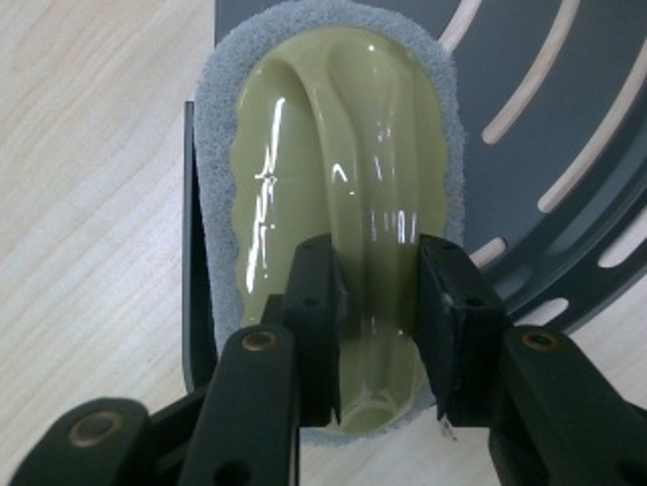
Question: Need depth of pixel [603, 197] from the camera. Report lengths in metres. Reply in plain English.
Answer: Along the camera's viewing axis, pixel [603, 197] is 0.193m out.

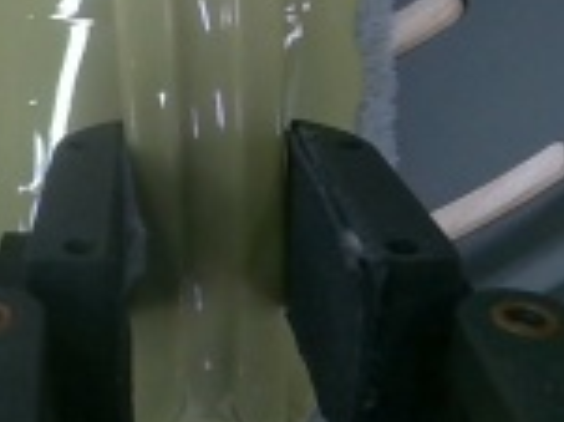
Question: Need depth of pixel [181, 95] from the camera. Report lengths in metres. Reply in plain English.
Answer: Along the camera's viewing axis, pixel [181, 95] is 0.097m out.

